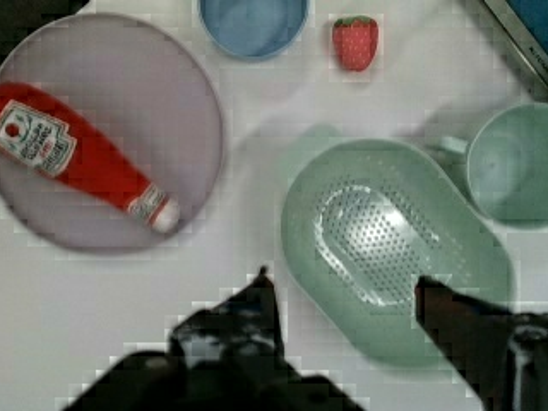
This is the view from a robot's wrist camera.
| the strainer at (391, 249) to the ketchup bottle at (74, 154) dist | 32.7 centimeters |
| sensor-to-strainer at (391, 249) distance | 54.8 centimeters |
| range to the spot at pixel (336, 211) | 54.4 centimeters |
| distance from camera to the spot at pixel (101, 117) | 54.1 centimeters |
| camera-to-ketchup bottle at (74, 154) distance | 49.5 centimeters |
| the spot at pixel (339, 178) distance from viewpoint | 53.9 centimeters |
| the spot at pixel (447, 196) depth (from camera) | 51.9 centimeters |
